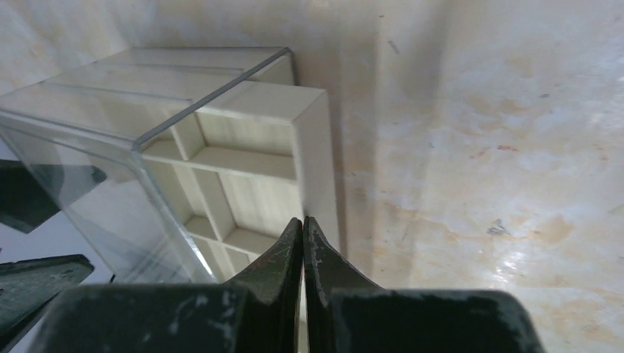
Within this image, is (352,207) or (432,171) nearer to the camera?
(432,171)

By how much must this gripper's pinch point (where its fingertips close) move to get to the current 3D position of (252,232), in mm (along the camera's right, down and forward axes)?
(-38, 17, 73)

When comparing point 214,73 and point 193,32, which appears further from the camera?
point 193,32

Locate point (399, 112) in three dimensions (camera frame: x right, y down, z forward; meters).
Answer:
(0.046, -0.035, 0.167)

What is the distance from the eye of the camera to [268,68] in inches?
6.28

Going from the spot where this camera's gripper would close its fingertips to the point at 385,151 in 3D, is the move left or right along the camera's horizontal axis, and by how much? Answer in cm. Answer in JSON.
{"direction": "right", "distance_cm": 4.7}

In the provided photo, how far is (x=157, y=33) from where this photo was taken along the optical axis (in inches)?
8.53

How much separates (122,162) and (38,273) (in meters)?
0.083

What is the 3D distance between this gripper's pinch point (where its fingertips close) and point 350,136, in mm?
68

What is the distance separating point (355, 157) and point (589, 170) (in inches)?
4.47

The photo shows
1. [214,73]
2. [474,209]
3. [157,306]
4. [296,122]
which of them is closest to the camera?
[157,306]

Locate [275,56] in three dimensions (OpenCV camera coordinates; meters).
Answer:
(-0.019, -0.065, 0.169)

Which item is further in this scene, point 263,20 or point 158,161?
point 158,161

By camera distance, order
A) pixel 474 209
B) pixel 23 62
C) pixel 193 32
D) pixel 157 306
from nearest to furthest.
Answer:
pixel 157 306 < pixel 474 209 < pixel 193 32 < pixel 23 62

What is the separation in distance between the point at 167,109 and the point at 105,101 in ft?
0.145

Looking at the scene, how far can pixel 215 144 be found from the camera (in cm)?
18.5

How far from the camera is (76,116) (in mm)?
143

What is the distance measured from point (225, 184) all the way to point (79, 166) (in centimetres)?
7.8

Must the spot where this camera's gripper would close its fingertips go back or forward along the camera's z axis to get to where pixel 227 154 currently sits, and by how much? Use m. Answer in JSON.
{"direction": "forward", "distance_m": 0.030}

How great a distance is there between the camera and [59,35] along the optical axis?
276 millimetres

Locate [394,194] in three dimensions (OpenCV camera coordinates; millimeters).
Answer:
(52, 10, 202)

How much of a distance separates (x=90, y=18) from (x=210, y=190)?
6.84 inches

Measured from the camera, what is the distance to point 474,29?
129mm

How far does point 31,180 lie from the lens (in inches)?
8.45

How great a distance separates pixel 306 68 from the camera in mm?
178

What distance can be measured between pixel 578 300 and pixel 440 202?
98 millimetres

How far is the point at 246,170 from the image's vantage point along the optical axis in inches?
6.51
